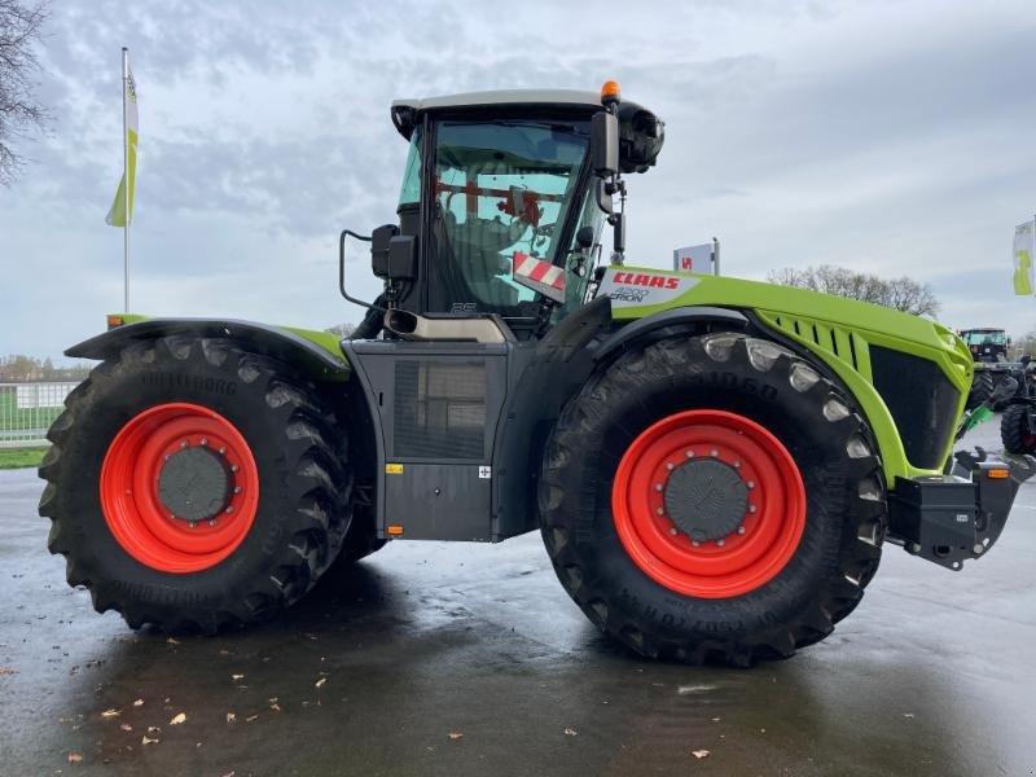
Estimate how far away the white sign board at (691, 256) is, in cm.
749.8
